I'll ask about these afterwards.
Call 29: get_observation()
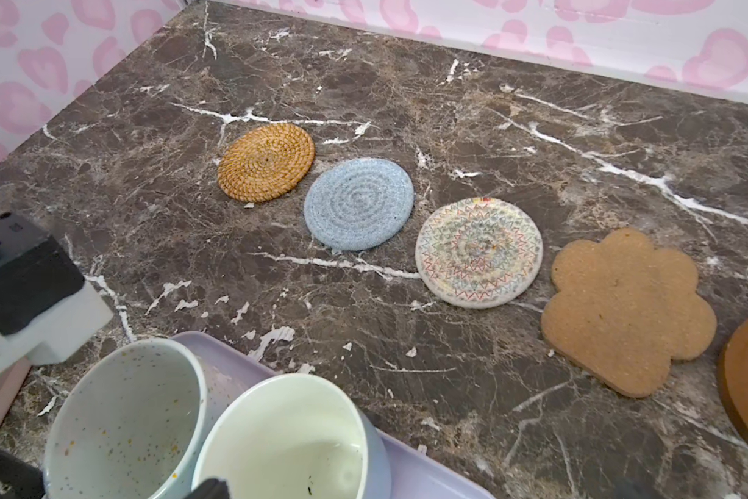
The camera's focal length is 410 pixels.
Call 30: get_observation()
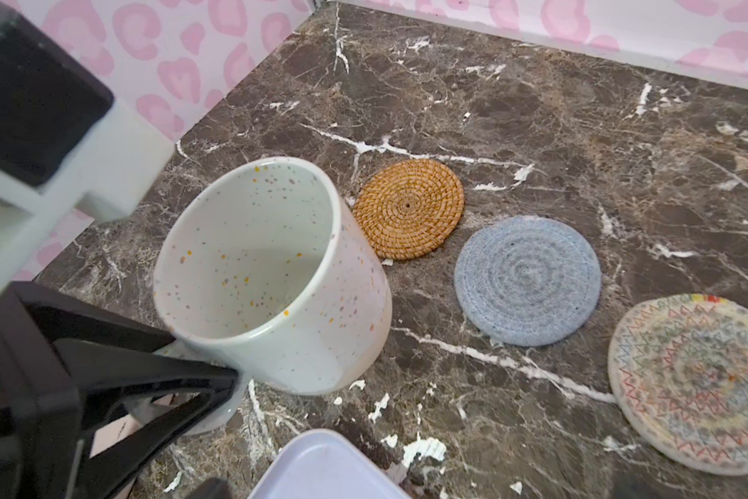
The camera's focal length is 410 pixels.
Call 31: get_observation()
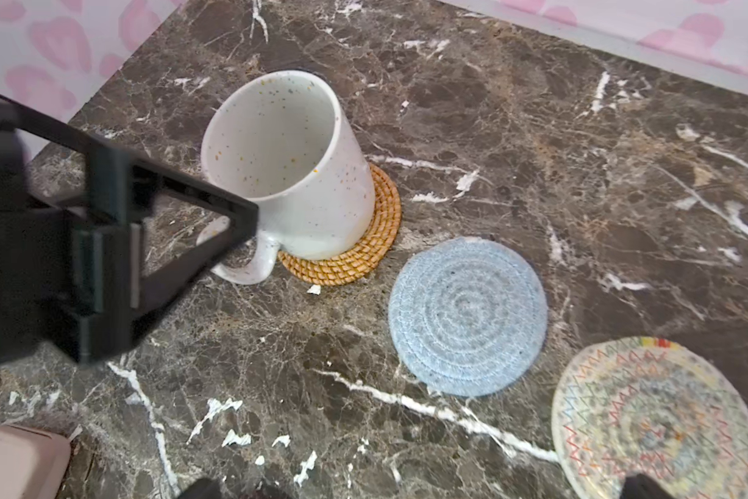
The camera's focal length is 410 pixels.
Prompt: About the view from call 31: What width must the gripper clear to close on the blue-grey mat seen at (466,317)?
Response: 4.2 inches

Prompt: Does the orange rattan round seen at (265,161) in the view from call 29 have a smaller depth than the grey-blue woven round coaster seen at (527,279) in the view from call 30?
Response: No

